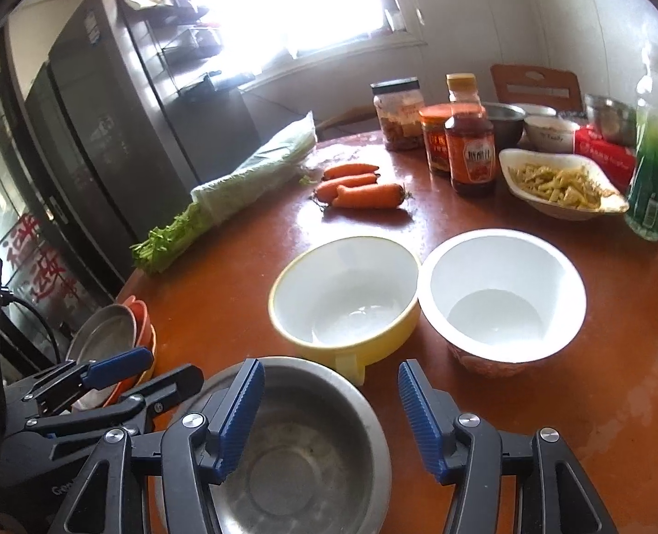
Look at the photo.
the steel bowl near x=293, y=464 camera depth (mm) ... 151
the noodle cup bowl near x=501, y=293 z-depth (mm) ... 193
the yellow bowl near x=347, y=298 distance from viewpoint (mm) ... 246
